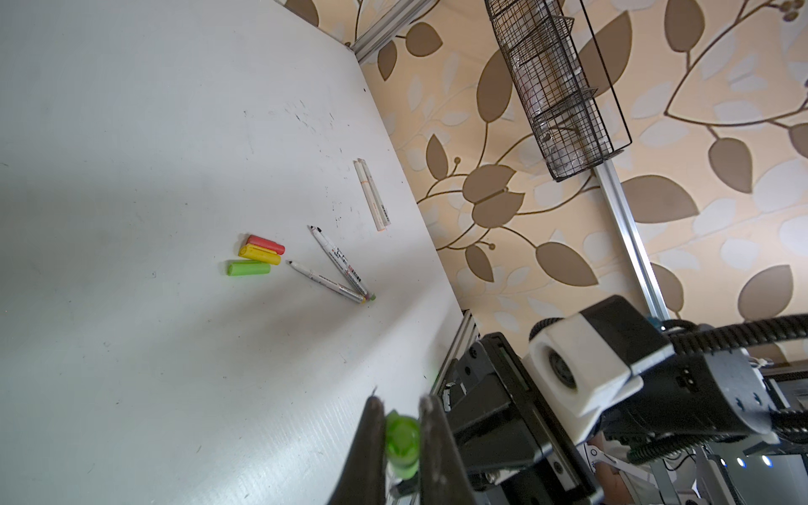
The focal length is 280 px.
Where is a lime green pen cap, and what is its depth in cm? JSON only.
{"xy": [240, 267], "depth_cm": 27.9}
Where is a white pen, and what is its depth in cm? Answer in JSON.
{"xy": [299, 267], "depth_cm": 34.5}
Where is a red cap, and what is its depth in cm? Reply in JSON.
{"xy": [256, 240], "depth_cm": 30.2}
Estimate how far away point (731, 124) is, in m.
0.525
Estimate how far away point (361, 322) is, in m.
0.413
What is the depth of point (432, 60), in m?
0.713
